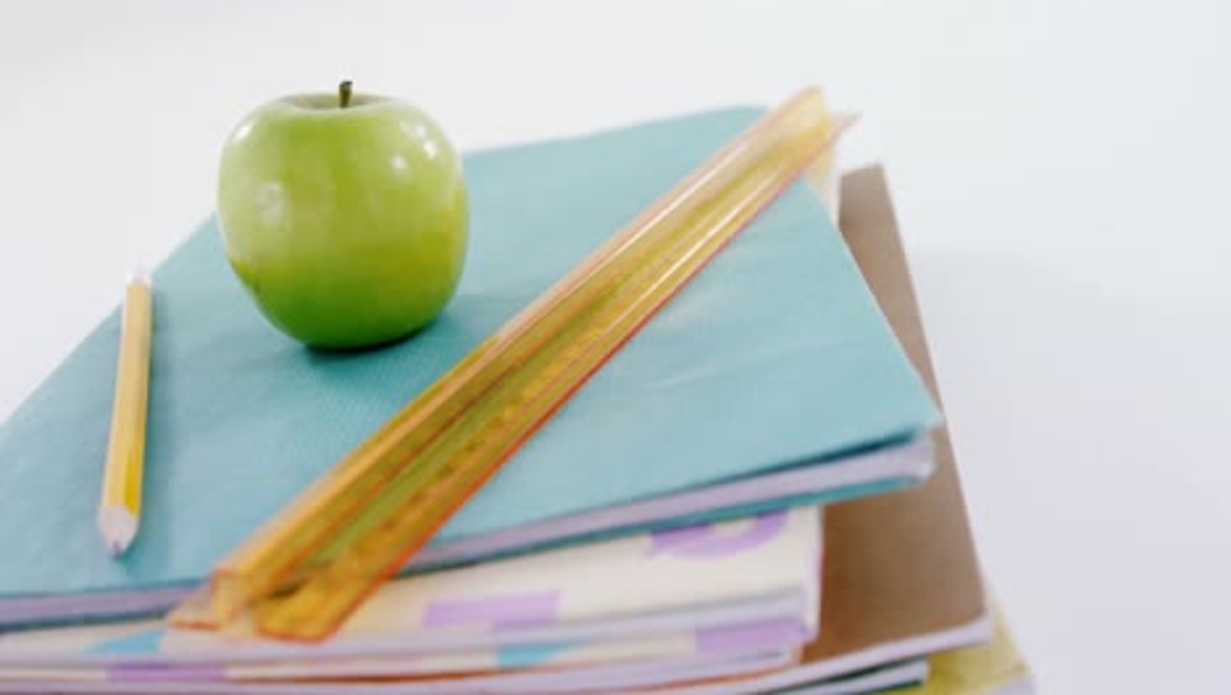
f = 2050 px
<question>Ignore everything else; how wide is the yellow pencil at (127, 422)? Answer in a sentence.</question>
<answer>I'd put it at 0.9 cm.</answer>
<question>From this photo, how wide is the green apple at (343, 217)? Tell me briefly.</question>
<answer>Maybe 7.4 cm.</answer>
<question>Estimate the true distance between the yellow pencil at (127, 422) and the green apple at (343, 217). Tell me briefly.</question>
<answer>Estimated: 8.7 cm.</answer>
